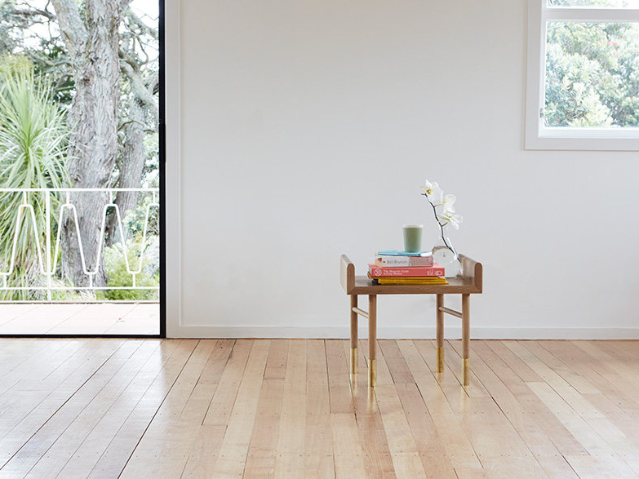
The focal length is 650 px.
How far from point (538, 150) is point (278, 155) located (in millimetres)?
1369

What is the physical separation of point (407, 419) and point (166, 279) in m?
1.73

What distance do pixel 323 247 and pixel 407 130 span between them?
29.9 inches

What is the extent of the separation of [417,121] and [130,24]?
3.18 meters

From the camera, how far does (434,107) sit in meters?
3.37

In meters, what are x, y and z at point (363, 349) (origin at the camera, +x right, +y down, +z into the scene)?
(0.22, 0.55, 3.22)

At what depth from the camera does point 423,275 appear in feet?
8.47

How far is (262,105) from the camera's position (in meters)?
3.38

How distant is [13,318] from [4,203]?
4.23ft

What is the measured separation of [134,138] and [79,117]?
466mm

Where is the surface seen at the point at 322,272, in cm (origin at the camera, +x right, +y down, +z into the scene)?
(2, 17, 345)

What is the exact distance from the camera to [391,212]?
3418 mm

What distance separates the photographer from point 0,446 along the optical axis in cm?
200

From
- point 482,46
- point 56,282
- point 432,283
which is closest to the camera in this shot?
point 432,283

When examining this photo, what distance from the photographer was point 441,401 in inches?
95.3

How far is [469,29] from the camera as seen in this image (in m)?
3.32

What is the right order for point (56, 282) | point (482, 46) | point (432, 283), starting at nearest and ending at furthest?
1. point (432, 283)
2. point (482, 46)
3. point (56, 282)

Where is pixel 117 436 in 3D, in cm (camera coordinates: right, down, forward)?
(-64, 63, 208)

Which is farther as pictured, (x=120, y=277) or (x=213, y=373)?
(x=120, y=277)

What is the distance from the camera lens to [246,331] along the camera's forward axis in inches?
137

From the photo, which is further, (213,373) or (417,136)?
(417,136)

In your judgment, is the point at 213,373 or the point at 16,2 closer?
the point at 213,373

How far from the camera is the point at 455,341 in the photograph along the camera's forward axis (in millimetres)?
3410
